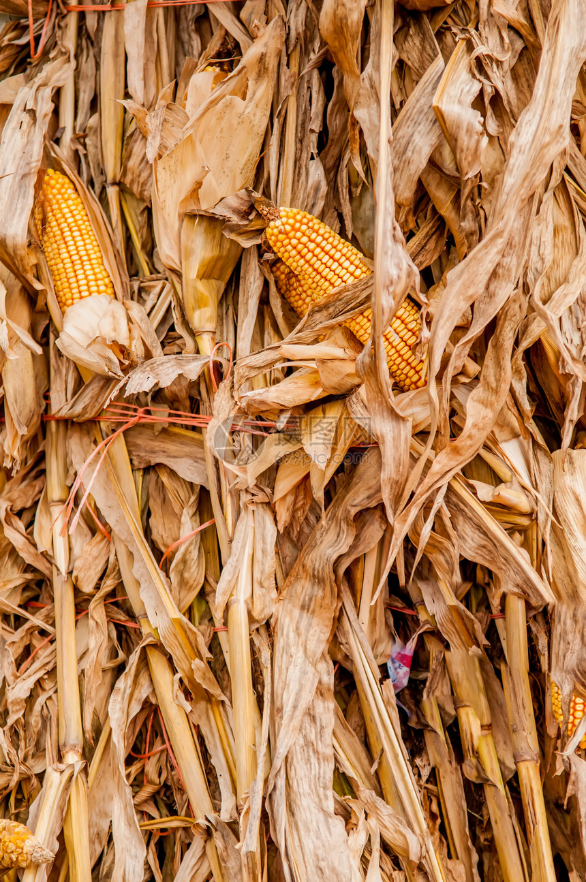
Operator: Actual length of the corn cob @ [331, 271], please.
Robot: Approximately 19.0cm
